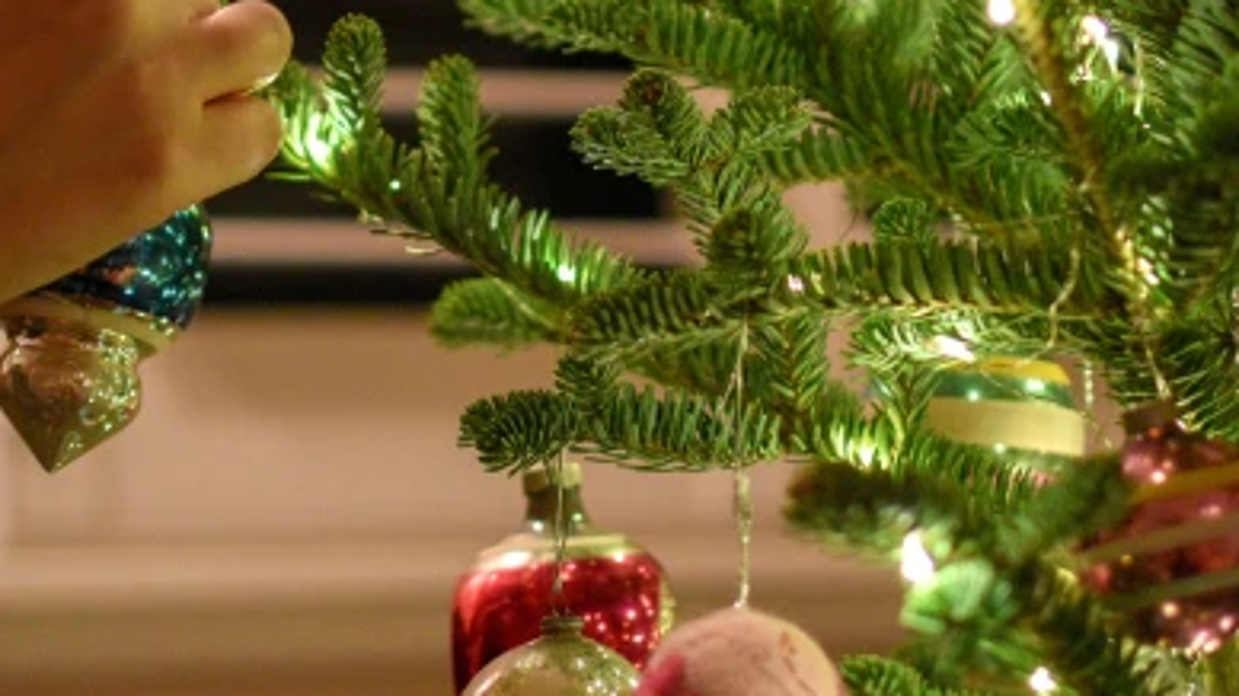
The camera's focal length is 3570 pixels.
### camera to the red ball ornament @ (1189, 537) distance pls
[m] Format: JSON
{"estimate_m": 0.769}

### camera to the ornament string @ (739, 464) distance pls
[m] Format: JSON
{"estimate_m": 0.863}

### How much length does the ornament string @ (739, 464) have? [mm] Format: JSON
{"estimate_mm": 68}

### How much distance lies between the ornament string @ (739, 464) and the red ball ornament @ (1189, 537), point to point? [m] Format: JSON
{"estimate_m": 0.129}

